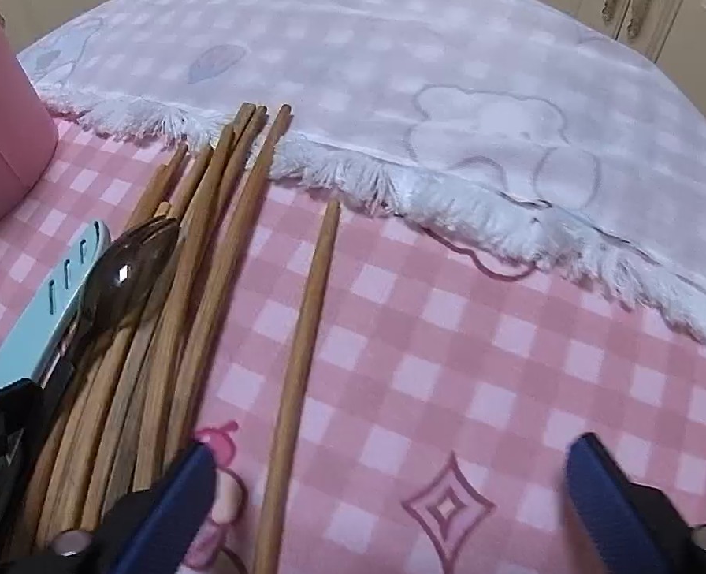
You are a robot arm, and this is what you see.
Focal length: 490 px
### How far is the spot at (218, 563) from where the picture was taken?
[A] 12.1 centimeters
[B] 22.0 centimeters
[A]

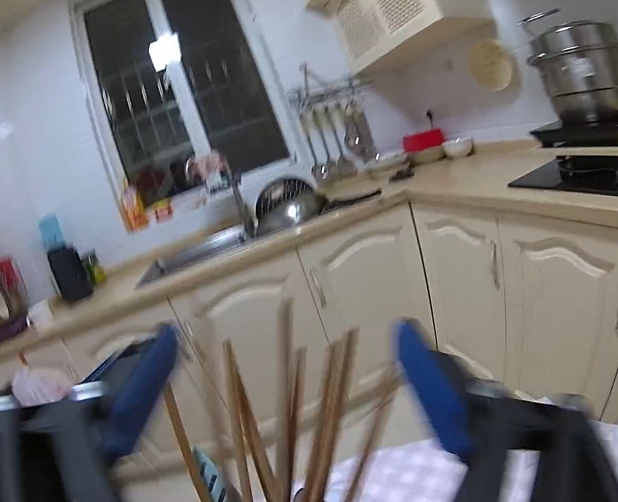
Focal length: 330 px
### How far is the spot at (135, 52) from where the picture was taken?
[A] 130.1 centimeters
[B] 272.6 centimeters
[A]

